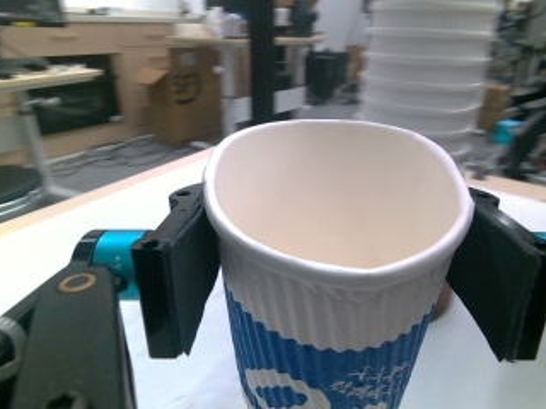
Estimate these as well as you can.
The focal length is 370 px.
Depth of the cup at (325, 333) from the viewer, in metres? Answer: Approx. 0.075 metres
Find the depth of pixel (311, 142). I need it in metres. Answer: Approx. 0.127 metres
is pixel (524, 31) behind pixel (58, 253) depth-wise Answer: Yep
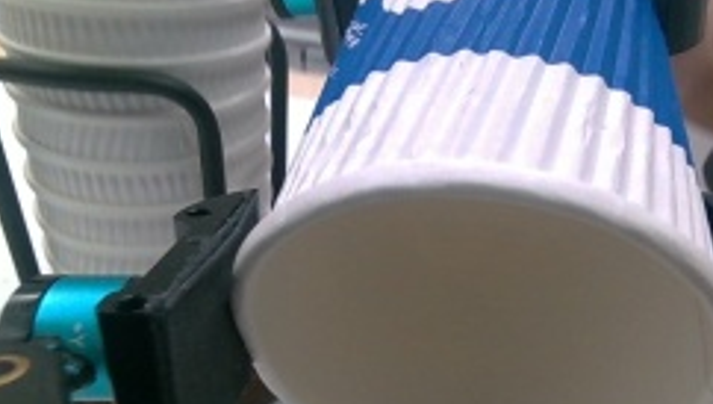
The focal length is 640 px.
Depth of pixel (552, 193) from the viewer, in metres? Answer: Approx. 0.064 metres
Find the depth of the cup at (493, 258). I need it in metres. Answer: Approx. 0.072 metres
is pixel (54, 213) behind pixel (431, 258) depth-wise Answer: Yep
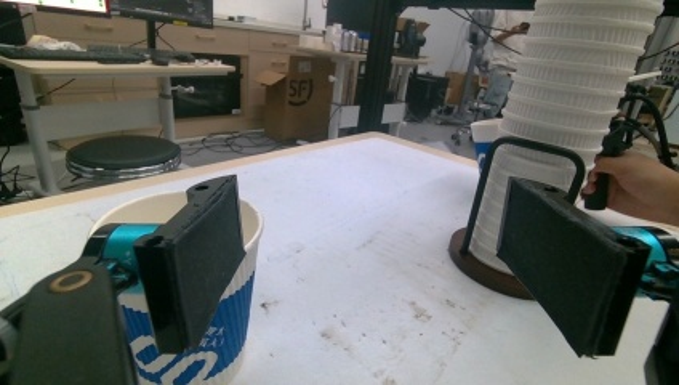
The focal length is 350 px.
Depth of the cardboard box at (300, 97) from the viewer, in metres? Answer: Approx. 2.625 metres
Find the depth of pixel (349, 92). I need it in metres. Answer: Approx. 2.467 metres
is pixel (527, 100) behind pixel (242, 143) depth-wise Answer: Nope
